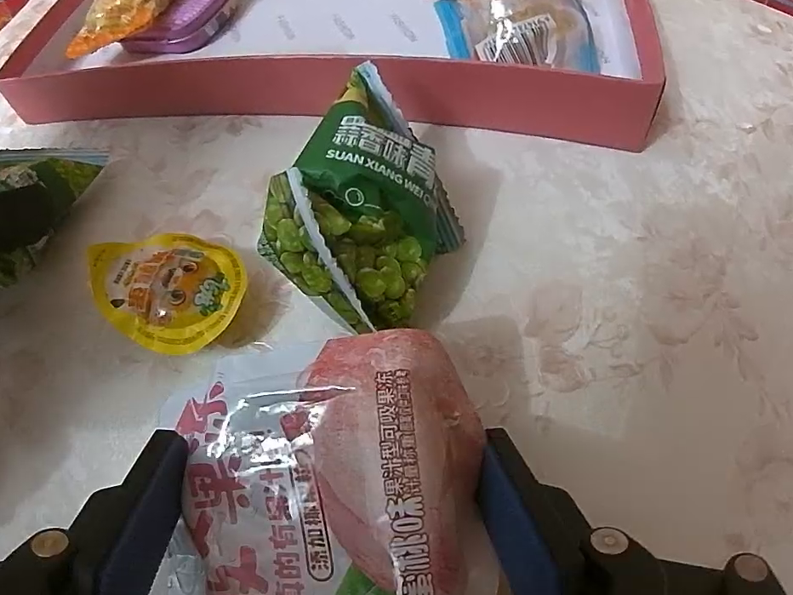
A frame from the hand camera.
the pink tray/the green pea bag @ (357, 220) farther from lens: The pink tray.
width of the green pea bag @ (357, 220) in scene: 0.042m.
